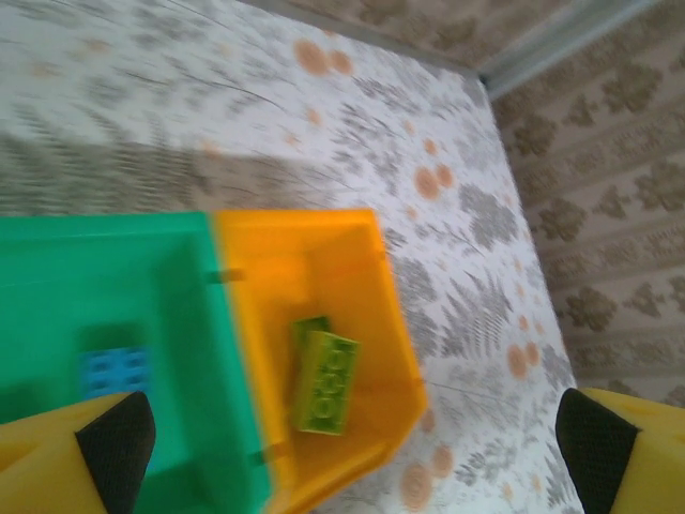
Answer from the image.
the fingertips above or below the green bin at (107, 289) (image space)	below
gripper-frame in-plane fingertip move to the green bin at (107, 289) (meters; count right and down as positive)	-0.14, 0.05
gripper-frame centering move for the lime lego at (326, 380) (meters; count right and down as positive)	-0.02, 0.13
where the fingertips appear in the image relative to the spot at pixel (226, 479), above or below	above
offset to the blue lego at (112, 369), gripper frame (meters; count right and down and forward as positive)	-0.12, 0.08, 0.10
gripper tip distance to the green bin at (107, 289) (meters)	0.20
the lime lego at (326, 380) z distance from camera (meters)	0.28
